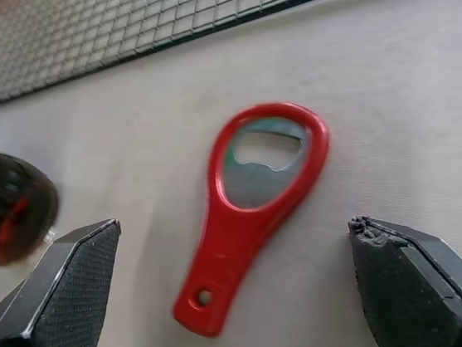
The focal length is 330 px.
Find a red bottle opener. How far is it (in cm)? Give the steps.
Pixel: (249, 207)
Edge pixels: (175, 303), (300, 106)
Apparent size = sqrt((300 - 175)^2 + (303 - 106)^2) = 233 px
Actual size ≈ 7.9 cm
Depth = focal length * actual size / apparent size = 330 * 7.9 / 233 = 11.2 cm
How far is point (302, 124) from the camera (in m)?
0.111
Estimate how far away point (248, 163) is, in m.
0.114
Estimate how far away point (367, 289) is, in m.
0.082
